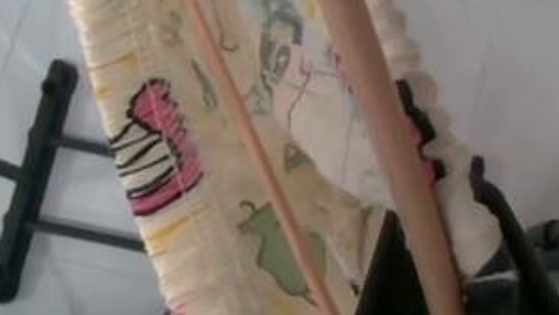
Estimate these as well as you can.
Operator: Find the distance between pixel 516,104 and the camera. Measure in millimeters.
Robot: 1053 millimeters
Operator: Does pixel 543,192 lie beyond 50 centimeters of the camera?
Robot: yes
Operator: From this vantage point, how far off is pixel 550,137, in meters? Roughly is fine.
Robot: 1.04 meters
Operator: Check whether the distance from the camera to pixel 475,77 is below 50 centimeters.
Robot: no
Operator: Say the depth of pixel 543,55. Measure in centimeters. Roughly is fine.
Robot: 106 centimeters
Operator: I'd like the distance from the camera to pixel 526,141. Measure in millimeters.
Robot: 1042 millimeters
